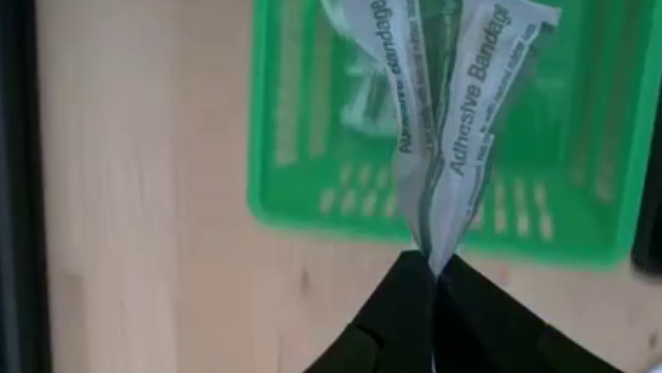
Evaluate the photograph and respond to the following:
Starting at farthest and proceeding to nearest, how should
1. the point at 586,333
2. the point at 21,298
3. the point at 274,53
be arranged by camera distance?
the point at 21,298
the point at 586,333
the point at 274,53

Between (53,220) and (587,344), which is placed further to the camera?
(53,220)

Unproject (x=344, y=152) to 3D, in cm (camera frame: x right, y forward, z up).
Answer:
(0.5, 21.1, 1.3)

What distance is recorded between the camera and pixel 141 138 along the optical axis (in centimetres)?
24.0

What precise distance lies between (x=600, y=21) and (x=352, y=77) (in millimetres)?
87

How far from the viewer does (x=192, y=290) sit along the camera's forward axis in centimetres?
25.1

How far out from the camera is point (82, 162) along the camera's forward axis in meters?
0.250

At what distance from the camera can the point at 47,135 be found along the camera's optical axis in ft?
0.824

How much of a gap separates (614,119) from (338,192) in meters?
0.088

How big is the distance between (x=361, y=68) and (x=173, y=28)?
0.256 ft

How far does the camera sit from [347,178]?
0.647 ft

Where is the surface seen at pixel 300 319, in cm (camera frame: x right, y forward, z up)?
(-1.2, 24.0, -5.6)

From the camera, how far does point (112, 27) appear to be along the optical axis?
0.232 metres

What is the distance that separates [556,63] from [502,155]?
0.038 meters

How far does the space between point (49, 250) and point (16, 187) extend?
1.38 inches

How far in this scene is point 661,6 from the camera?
5.26 inches

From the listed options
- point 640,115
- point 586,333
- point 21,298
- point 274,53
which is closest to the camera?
point 640,115

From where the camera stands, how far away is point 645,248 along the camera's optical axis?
15.8 centimetres

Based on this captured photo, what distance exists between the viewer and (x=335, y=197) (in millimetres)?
186

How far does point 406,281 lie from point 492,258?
13.5 centimetres

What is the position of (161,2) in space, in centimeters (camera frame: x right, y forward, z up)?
(-6.6, 22.5, 7.2)

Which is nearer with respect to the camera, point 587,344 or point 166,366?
point 587,344

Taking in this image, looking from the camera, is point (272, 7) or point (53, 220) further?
point (53, 220)
